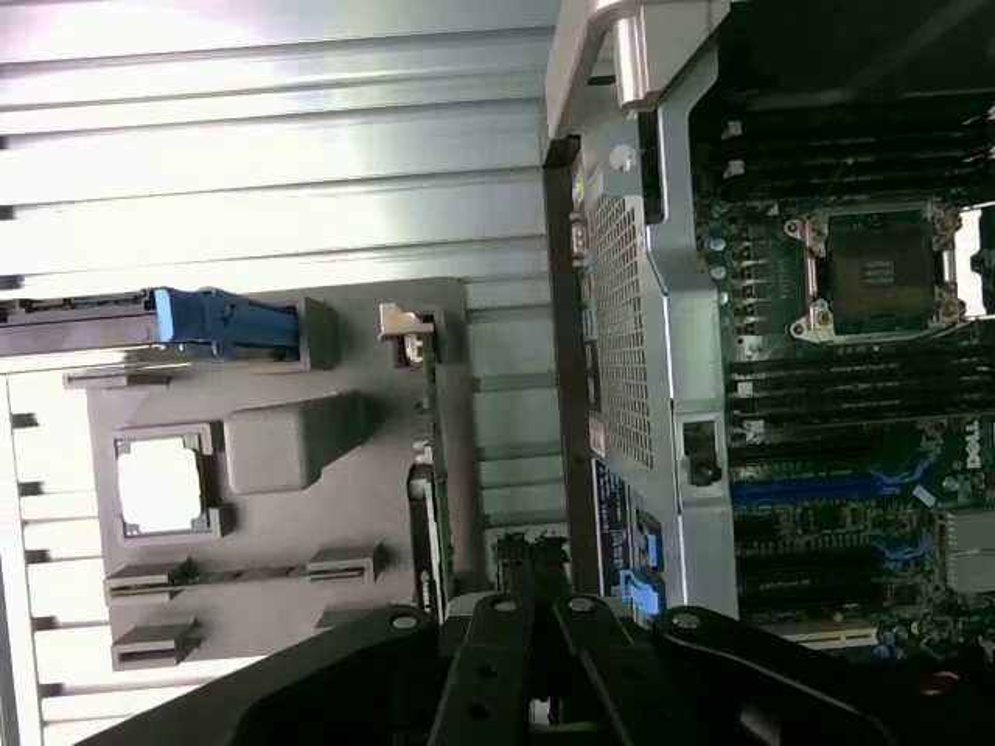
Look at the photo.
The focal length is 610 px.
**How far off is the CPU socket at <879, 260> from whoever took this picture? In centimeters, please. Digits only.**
33.3

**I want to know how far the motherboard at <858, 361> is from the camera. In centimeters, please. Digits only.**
33.4

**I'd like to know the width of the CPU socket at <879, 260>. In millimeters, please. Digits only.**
80

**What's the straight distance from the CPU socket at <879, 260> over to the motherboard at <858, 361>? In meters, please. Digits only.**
0.056

